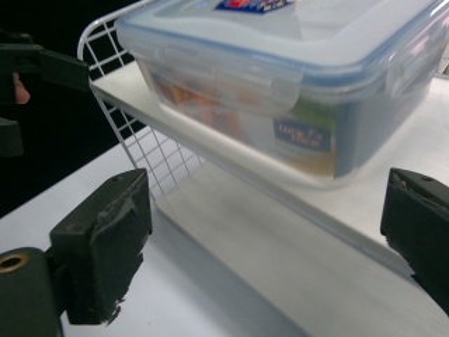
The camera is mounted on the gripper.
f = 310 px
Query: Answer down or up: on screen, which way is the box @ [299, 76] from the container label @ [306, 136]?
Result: up
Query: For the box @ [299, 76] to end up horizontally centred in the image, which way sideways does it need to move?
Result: left
